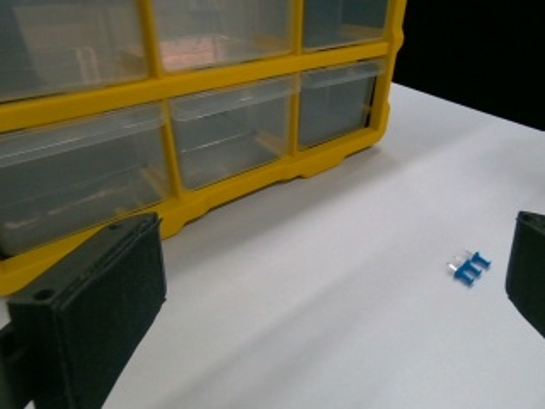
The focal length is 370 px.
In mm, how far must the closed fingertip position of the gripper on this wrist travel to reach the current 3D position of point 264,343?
133

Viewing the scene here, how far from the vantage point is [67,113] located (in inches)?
8.57

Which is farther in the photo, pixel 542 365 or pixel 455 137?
pixel 455 137

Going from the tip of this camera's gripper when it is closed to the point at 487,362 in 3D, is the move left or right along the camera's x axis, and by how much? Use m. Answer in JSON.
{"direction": "right", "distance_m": 0.109}

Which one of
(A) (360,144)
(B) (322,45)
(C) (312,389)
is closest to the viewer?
(C) (312,389)

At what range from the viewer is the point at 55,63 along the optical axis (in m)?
0.212

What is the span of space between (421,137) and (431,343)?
314 mm

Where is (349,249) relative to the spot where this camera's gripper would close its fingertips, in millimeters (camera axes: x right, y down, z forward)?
(44, 29, 175)

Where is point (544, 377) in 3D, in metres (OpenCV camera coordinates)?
(0.154, 0.098, 0.199)

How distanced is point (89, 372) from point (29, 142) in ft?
0.626

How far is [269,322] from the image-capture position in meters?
0.231

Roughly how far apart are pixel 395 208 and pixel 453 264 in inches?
3.07

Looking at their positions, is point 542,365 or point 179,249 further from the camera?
point 179,249

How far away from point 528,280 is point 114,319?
90 millimetres

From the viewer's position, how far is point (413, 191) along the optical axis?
357mm

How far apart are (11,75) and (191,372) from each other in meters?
0.186

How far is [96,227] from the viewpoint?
0.270 m

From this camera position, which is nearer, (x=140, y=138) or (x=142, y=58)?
(x=142, y=58)

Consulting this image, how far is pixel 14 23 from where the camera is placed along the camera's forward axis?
194mm

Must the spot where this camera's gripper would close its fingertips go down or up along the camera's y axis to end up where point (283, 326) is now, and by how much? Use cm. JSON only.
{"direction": "down", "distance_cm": 6.9}

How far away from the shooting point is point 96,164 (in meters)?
0.249

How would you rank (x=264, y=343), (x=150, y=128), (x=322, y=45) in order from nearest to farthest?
(x=264, y=343), (x=150, y=128), (x=322, y=45)

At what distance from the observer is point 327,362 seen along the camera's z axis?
208mm

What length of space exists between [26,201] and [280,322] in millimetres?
173

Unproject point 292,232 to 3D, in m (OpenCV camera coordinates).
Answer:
(0.017, 0.023, 0.303)

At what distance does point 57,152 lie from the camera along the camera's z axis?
0.721 ft

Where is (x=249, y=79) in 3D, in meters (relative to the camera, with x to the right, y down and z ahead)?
(-0.017, -0.096, 0.283)
